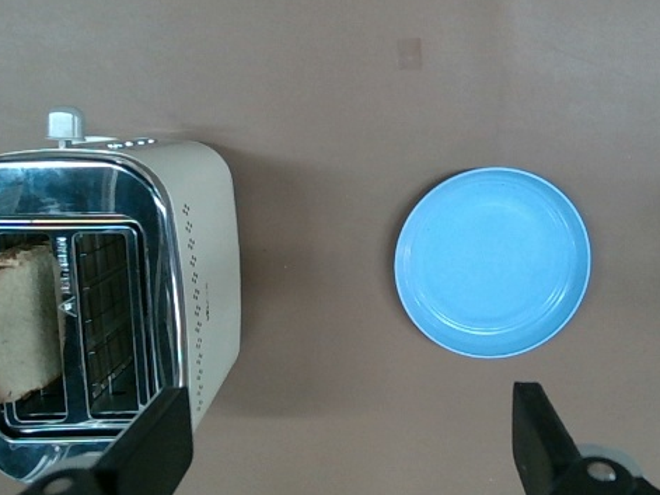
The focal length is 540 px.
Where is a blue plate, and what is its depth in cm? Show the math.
Position in the image: (492, 257)
Endpoints: (395, 262), (589, 262)
Apparent size = 589 − 395 = 194 px
Physical size ≈ 19.7 cm
Depth = focal length × physical size / apparent size = 540 × 19.7 / 194 = 54.8 cm
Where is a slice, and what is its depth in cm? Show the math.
Position in the image: (3, 303)
Endpoints: (1, 252), (10, 400)
Apparent size = √((10 − 1)² + (400 − 252)²) = 148 px
Physical size ≈ 9.9 cm
Depth = focal length × physical size / apparent size = 540 × 9.9 / 148 = 36.1 cm
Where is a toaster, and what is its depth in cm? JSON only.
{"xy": [135, 215], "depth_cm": 36.7}
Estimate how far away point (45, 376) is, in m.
0.388
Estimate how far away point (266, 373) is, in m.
0.579
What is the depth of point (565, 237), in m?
0.554
